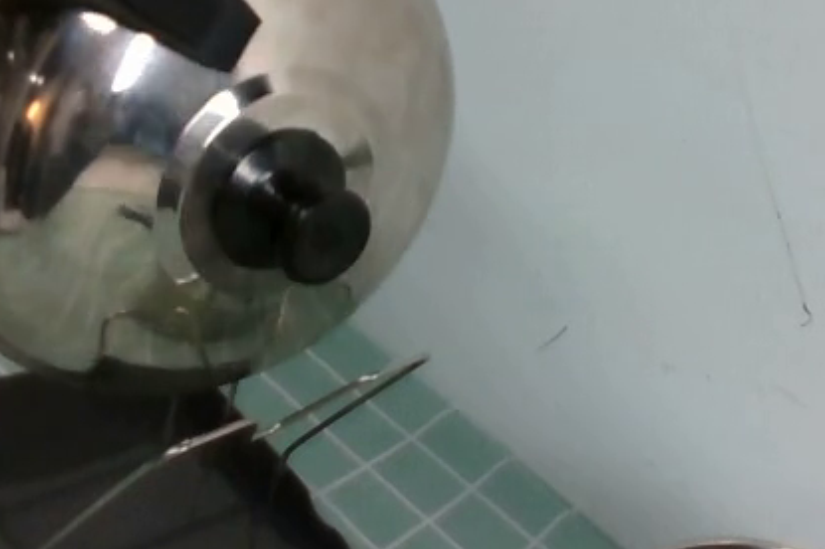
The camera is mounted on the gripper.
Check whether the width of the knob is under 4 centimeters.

nope

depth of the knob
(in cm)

~43.4 centimeters

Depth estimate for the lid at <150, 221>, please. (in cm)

~41.8 centimeters

